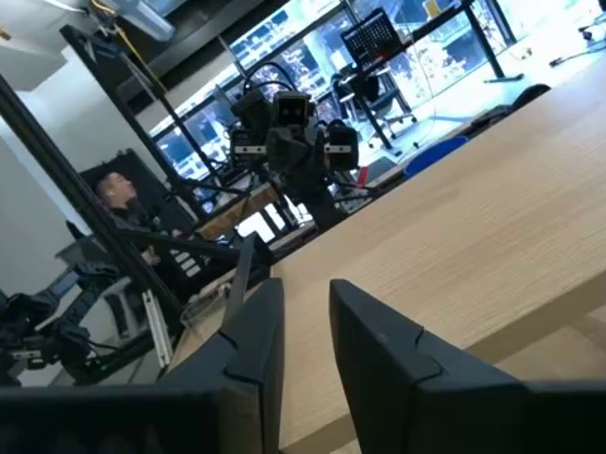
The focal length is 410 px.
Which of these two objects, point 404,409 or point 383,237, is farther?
point 383,237

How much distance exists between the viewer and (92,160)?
405.5 cm

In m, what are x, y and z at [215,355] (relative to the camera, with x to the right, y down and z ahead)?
(-0.014, 0.020, 0.065)

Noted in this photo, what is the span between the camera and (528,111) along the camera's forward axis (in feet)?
1.01

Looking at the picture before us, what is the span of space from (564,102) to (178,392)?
0.32 m

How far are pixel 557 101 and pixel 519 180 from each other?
0.357ft

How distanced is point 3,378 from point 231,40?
4.28 meters

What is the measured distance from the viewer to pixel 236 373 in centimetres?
6.0

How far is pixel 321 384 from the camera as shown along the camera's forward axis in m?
0.17

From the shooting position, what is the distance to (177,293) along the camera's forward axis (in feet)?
2.75

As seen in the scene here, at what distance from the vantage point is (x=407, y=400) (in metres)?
0.07

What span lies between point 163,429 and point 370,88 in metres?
4.70

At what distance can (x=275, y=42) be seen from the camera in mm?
4347

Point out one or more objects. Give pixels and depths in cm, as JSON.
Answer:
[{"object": "shelf", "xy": [532, 216], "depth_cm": 19.3}]

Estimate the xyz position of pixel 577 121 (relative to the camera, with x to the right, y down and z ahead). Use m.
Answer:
(0.159, -0.061, 0.248)

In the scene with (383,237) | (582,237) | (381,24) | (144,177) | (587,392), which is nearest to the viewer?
(587,392)

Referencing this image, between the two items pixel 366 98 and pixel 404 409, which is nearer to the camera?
pixel 404 409

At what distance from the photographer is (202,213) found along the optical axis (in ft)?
7.06
